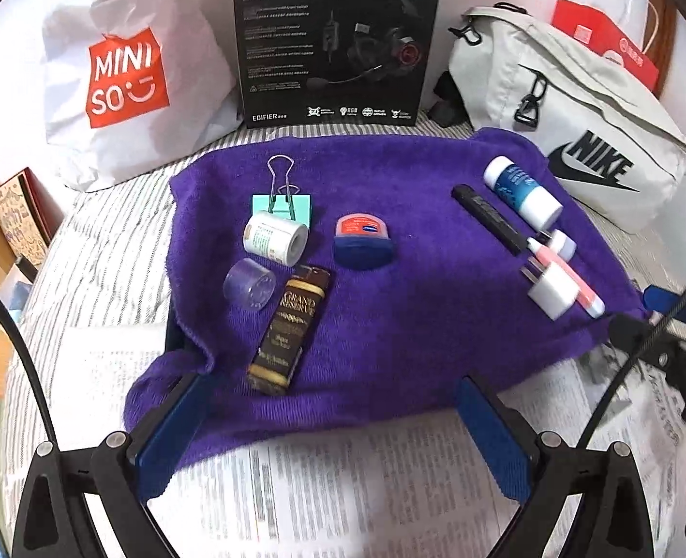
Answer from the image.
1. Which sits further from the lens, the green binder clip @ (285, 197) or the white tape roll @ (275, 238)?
the green binder clip
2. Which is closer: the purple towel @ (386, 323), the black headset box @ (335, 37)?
the purple towel
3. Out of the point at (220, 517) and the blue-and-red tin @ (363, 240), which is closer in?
the point at (220, 517)
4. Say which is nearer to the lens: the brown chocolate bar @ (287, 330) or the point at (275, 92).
the brown chocolate bar @ (287, 330)
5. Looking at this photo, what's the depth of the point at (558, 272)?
roughly 0.168 metres
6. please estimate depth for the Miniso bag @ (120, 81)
roughly 0.154 metres
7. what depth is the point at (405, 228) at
roughly 0.216 metres
